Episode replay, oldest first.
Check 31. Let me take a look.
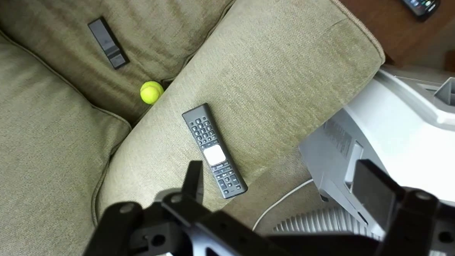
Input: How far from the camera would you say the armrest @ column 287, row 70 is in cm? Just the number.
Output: 49.2
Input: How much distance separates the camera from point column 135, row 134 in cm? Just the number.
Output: 63.6
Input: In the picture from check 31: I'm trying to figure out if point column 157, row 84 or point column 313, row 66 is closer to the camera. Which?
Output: point column 313, row 66
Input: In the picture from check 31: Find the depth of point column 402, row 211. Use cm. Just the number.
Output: 9.9
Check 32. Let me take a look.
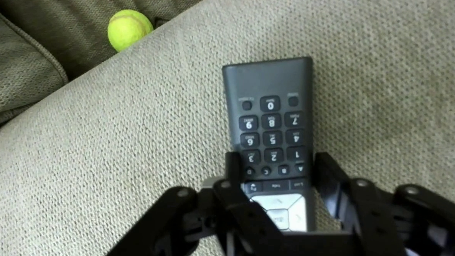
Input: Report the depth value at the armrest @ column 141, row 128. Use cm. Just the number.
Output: 19.9
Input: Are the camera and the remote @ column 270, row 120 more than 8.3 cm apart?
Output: yes
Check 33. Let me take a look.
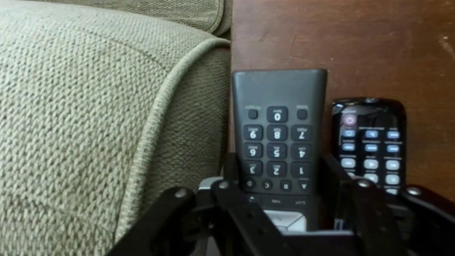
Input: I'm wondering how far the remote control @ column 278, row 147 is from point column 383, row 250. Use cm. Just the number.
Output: 8.2
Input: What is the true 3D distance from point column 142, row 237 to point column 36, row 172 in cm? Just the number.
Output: 6.5
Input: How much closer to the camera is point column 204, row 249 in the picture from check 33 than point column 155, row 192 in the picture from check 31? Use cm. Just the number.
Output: 37.5
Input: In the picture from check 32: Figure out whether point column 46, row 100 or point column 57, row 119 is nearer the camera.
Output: point column 57, row 119
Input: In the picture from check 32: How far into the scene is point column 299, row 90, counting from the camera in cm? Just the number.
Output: 14.9
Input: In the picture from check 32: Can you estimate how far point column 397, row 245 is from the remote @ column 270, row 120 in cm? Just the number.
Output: 8.6
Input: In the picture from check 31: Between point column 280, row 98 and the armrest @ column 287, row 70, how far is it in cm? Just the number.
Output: 5.0
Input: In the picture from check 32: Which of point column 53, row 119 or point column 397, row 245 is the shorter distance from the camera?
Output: point column 397, row 245
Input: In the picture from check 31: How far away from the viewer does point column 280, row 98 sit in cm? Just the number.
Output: 50.6
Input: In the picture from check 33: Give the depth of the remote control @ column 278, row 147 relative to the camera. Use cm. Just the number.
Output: 15.4
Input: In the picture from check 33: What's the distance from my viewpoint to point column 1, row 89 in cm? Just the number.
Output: 13.6
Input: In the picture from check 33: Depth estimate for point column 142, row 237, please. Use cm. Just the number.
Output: 9.1
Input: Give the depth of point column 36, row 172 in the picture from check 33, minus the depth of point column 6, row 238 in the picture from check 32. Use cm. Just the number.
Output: -9.3
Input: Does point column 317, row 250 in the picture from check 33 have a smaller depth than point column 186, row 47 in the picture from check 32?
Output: yes
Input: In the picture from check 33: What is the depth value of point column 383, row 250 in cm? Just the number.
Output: 7.7
